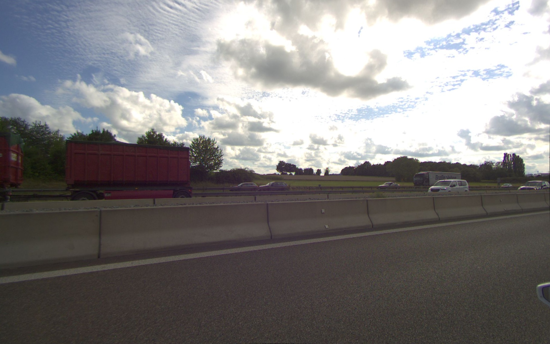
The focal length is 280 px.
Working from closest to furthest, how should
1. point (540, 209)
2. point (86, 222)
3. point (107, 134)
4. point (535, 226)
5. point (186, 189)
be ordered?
point (86, 222), point (535, 226), point (540, 209), point (186, 189), point (107, 134)

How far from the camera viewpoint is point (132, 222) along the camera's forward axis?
5468 millimetres

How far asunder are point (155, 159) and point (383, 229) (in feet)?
47.5

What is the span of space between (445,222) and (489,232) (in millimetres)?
1653

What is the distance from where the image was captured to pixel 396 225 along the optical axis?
840cm

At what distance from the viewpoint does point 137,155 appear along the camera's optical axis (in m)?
17.0

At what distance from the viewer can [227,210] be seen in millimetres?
6445

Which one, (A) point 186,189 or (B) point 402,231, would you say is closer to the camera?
(B) point 402,231

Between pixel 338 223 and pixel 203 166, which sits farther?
pixel 203 166

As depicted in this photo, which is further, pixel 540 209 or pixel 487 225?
pixel 540 209

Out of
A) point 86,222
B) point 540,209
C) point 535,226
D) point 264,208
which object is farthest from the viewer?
point 540,209

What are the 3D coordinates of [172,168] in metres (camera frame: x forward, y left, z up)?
(18.02, 6.69, 0.35)

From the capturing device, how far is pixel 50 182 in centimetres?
1497

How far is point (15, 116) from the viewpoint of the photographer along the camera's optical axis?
5042cm

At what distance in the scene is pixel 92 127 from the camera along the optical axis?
140ft

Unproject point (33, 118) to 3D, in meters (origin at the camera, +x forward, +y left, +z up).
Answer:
(51.38, 44.30, 9.66)

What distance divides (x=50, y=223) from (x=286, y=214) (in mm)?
4737

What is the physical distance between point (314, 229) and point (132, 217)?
4336 mm

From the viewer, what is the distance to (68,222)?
4.96 m

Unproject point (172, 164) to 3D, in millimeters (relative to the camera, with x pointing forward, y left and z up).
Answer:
(18025, 6684, 594)

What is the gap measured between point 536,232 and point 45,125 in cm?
6597

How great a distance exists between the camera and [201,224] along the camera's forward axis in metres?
6.17

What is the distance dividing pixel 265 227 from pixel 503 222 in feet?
27.5
